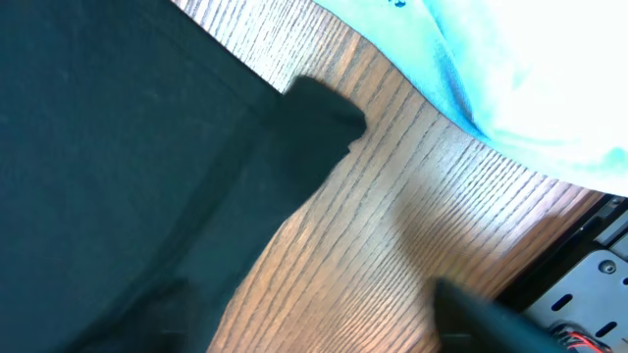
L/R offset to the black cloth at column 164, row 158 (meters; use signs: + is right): -0.105
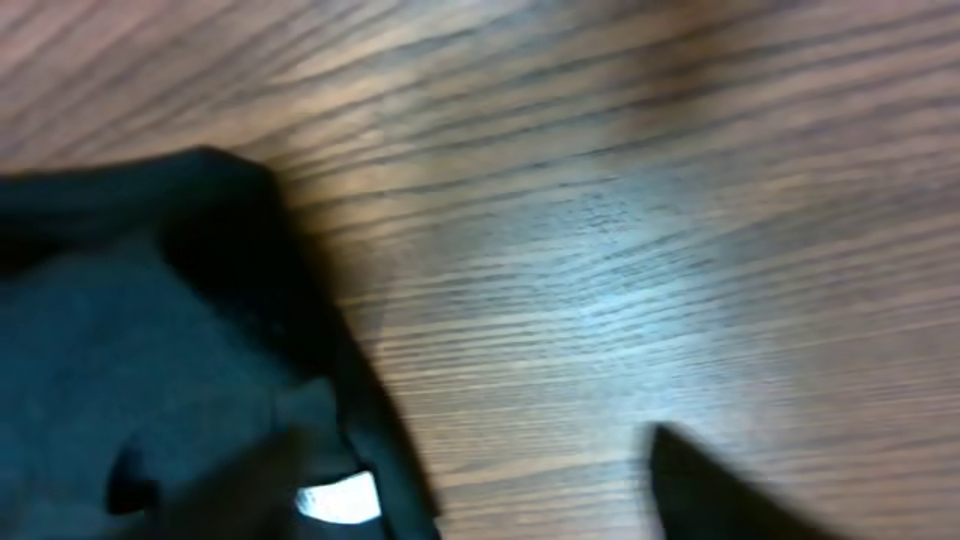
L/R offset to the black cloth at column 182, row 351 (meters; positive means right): -0.092
